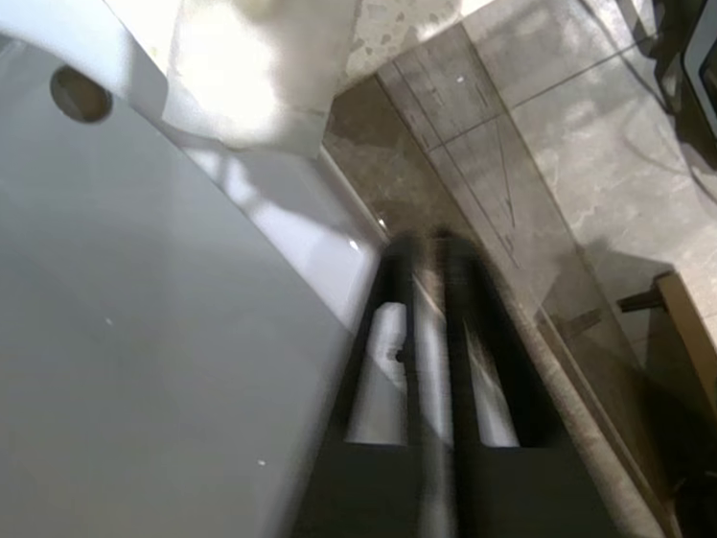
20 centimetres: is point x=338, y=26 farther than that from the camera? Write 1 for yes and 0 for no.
0
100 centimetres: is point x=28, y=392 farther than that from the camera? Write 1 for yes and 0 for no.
0
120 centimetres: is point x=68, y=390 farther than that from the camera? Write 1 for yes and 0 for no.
0
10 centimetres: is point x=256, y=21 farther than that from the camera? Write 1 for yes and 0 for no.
1
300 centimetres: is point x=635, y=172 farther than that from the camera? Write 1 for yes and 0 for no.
0
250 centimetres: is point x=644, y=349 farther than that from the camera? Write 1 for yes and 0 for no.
0
